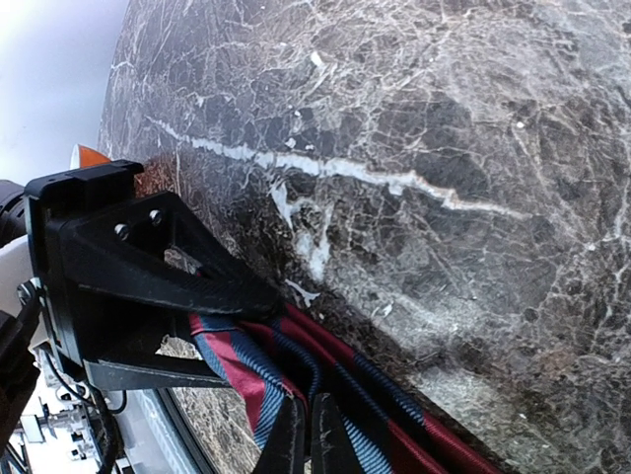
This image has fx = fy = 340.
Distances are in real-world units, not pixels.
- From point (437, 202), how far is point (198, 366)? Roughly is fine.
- 11 cm
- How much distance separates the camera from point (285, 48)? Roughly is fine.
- 12 cm
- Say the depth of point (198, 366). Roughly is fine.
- 13 cm
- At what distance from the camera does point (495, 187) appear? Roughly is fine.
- 7 cm
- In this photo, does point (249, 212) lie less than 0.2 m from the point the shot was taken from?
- yes
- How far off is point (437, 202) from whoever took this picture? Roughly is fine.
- 9 cm
